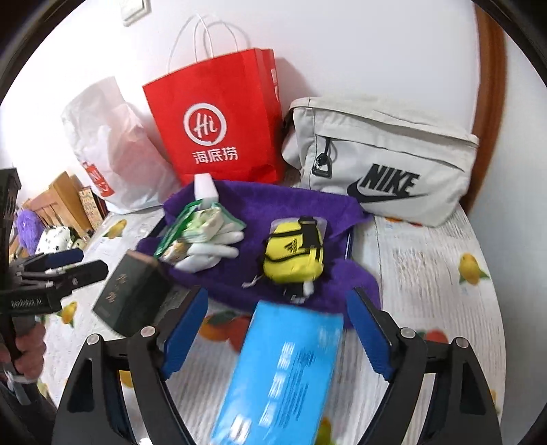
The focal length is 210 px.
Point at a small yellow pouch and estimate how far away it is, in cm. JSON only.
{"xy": [294, 256], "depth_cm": 25.0}
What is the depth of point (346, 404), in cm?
16.2
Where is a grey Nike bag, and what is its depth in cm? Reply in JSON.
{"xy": [383, 161], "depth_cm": 27.0}
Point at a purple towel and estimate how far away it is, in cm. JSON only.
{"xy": [273, 202], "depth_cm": 37.3}
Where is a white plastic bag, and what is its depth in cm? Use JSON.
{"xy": [112, 137], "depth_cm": 28.3}
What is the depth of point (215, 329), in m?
0.243
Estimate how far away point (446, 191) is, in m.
0.257
